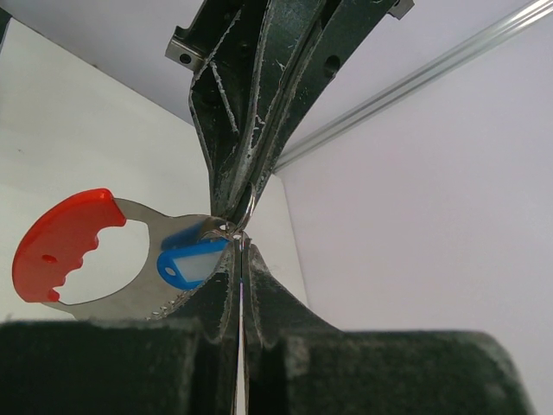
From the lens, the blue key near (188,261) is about 16.0cm away.
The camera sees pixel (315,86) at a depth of 16.0cm.
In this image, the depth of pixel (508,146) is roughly 73.4cm.
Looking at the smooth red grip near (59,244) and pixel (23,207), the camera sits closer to the smooth red grip near (59,244).
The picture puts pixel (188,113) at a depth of 84.7cm.
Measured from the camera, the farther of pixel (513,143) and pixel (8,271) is pixel (513,143).
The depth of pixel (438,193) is 78.6cm.
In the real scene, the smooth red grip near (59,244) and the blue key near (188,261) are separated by 5.9cm, point to point.
